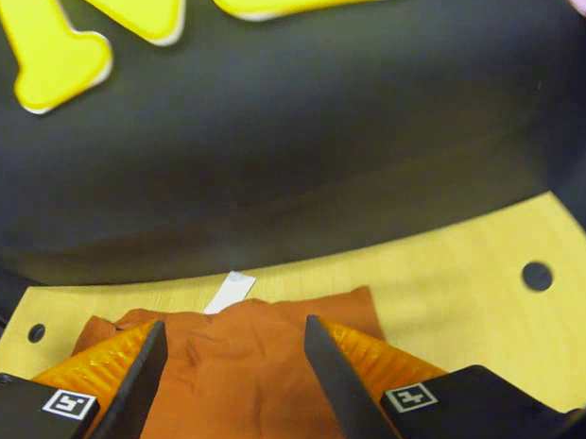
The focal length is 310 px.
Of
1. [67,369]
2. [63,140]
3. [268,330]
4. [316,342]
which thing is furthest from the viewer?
[268,330]

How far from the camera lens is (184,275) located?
35.6 cm

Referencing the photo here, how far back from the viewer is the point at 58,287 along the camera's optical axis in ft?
1.265

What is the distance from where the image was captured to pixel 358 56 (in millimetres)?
171

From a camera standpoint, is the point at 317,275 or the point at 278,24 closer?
the point at 278,24

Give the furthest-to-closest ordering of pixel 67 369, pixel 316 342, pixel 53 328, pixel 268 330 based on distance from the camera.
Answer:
1. pixel 53 328
2. pixel 268 330
3. pixel 316 342
4. pixel 67 369

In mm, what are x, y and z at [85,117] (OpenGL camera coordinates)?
(-151, 86, -174)

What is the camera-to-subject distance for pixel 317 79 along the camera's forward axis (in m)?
0.183

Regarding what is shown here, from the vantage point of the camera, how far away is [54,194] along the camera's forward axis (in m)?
0.229

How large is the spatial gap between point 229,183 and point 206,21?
149 millimetres

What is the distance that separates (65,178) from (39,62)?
0.420 ft

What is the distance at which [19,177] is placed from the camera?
20.4cm

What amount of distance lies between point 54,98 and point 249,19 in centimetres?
15.6

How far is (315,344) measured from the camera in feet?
0.451

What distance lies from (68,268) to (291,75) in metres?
0.396

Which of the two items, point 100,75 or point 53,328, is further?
point 53,328

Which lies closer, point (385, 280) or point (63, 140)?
point (63, 140)

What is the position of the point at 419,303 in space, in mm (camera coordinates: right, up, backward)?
(127, -93, -273)

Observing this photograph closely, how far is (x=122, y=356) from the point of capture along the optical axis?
0.097m

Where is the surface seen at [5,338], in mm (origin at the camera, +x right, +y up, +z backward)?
(-461, -249, -297)

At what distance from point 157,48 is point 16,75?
0.399 feet

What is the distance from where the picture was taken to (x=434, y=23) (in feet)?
0.496

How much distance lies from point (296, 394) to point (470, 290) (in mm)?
199
